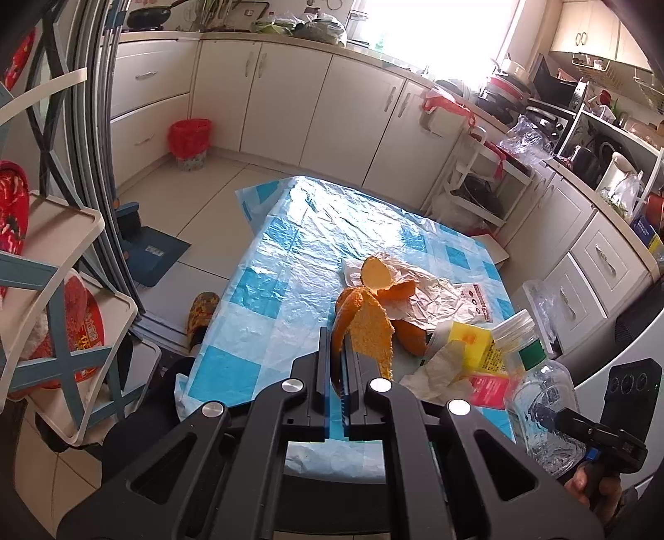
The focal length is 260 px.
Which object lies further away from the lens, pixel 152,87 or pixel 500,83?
pixel 500,83
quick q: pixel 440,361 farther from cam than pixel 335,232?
No.
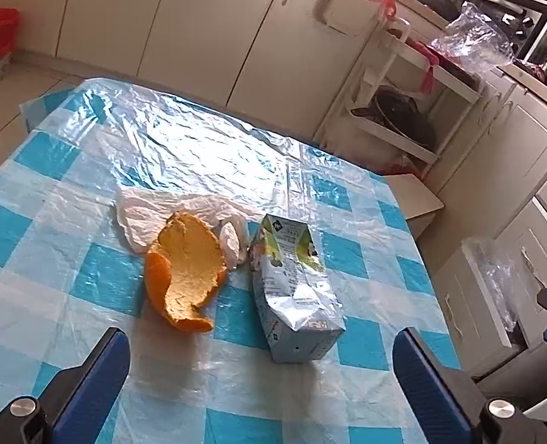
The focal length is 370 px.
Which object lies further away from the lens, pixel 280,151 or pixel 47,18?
pixel 47,18
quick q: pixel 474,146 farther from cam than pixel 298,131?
No.
